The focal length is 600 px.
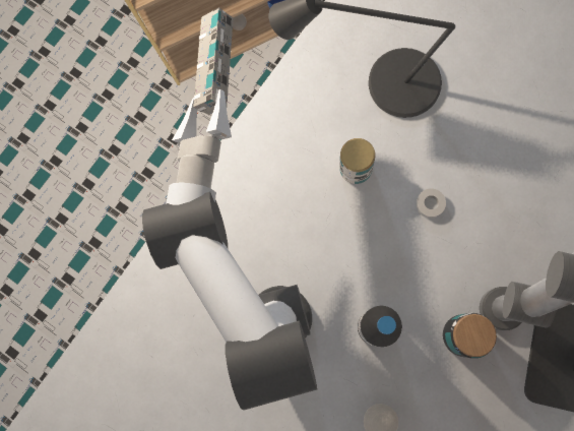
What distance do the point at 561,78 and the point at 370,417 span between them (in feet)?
2.874

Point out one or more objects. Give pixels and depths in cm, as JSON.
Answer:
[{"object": "box", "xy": [213, 60], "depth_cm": 105.7}, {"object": "can", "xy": [357, 161], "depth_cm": 125.6}]

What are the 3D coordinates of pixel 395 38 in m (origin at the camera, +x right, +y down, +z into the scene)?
(0.258, -0.419, 1.421)

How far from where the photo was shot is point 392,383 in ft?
4.160

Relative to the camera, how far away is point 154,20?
7.184ft

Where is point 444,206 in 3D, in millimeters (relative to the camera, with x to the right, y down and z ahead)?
(347, -19, 1314)

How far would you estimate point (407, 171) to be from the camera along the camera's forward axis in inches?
53.38

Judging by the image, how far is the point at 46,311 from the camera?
2.305 meters

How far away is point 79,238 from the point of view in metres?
2.351

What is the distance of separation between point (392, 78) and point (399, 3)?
0.201 metres

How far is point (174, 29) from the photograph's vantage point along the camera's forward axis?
2.177m

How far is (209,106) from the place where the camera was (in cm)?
105.5

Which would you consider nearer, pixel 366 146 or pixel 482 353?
pixel 482 353

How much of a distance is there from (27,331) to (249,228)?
4.425 feet

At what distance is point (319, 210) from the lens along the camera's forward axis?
1.354 meters

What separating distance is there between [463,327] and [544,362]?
0.227 metres
